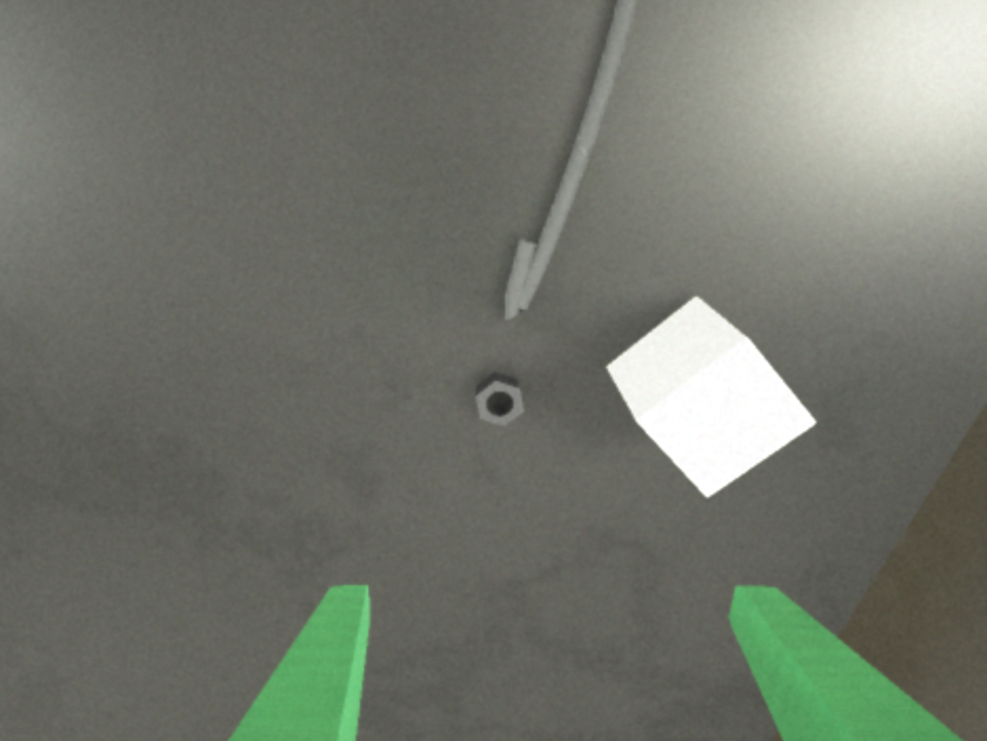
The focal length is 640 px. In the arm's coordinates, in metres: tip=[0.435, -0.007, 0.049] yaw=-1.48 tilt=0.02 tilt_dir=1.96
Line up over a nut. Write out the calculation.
Nut: pixel (499, 411)
Where the gripper would land: (505, 359)
Offset right in the image ≈ -0.001 m
Offset up in the image ≈ -0.019 m
Image right, in the arm's axes = (cos(yaw), sin(yaw)) = (cos(-1.48), sin(-1.48)) = (0.091, -0.996)
Image up, in the arm's axes = (-sin(yaw), cos(yaw)) = (0.996, 0.091)
Move = offset right × image right + offset up × image up = -0.001 × (0.091, -0.996) + (-0.019) × (0.996, 0.091) = (-0.019, -0.001) m
Target = tip + move = (0.435, -0.007) + (-0.019, -0.001) = (0.416, -0.008) m
Length of the move = √((-0.019)² + (-0.001)²) = 0.019 m
Lined up before the move (within 0.02 m)? 0.019 < 0.02, so yes
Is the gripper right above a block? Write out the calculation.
Block: pixel (708, 396)
Where the gripper would land: (505, 359)
Offset right in the image ≈ 0.059 m
Offset up in the image ≈ 0.006 m (as if seen from straight overhead; perspective puts the point's pixel below the landing spot)
Image right, in the arm's axes = (cos(yaw), sin(yaw)) = (cos(-1.48), sin(-1.48)) = (0.091, -0.996)
Image up, in the arm's axes = (-sin(yaw), cos(yaw)) = (0.996, 0.091)
Move = offset right × image right + offset up × image up = 0.059 × (0.091, -0.996) + 0.006 × (0.996, 0.091) = (0.011, -0.058) m
Target = tip + move = (0.435, -0.007) + (0.011, -0.058) = (0.446, -0.065) m
Length of the move = √(0.011² + (-0.058)²) = 0.059 m
Lined up (within 0.02 m)? 0.059 ≥ 0.02, so no
